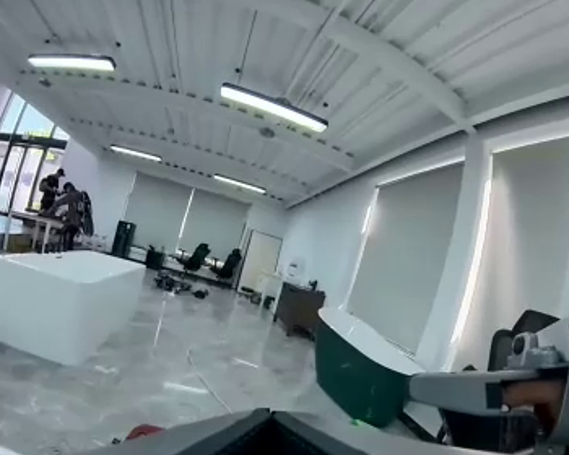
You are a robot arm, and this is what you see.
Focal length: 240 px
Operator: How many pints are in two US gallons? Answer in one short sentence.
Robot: There are 16 US pints in two US gallons.
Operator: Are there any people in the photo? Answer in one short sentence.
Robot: Yes, there are people near a table on the left.
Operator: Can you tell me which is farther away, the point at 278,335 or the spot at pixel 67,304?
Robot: point at 278,335
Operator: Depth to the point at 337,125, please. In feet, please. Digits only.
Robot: 10.7
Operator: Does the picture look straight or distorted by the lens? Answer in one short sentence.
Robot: The picture looks distorted, with straight lines bending as in a wide-angle lens.
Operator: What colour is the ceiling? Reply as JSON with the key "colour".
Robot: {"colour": "white"}
